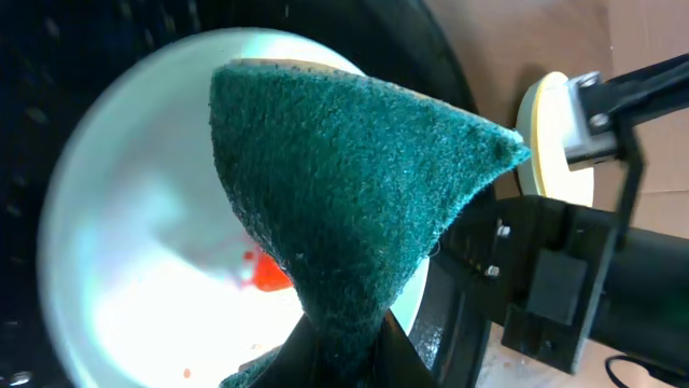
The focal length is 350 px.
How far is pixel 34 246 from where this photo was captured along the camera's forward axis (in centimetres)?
11.7

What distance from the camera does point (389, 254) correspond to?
0.070 meters

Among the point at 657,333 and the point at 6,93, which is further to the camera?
the point at 657,333

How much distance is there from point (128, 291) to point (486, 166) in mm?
136

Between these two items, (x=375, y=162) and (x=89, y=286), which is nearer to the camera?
(x=375, y=162)

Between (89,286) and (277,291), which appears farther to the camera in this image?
(277,291)

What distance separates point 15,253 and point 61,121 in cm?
4.7

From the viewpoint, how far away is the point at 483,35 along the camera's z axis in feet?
1.107

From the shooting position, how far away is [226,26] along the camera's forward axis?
16.4 cm

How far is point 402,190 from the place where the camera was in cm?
6.9

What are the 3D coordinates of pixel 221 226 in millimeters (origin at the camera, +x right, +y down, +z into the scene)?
(-57, 15, 158)

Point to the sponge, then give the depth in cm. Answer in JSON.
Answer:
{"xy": [355, 184], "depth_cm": 6.8}

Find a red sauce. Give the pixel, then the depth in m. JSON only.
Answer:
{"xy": [267, 274], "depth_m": 0.172}

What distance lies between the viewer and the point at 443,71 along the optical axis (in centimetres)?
25.9

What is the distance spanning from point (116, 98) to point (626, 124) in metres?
0.209

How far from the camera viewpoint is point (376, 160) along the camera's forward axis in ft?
0.224

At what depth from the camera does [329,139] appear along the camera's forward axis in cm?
6.8

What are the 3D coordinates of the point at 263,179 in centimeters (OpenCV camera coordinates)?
(-1.7, -0.3, 7.3)

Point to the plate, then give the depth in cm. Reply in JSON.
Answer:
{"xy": [130, 216], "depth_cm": 13.5}

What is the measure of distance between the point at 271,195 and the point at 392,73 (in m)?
0.192
